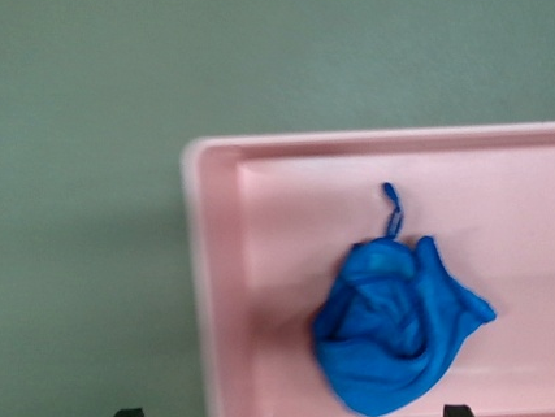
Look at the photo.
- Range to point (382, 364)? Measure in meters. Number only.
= 0.353
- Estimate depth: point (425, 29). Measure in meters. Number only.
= 0.351
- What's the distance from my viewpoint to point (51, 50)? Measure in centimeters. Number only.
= 38.4
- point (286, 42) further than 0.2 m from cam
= yes
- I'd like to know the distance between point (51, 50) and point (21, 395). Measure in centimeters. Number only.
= 27.4
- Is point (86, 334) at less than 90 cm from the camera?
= yes
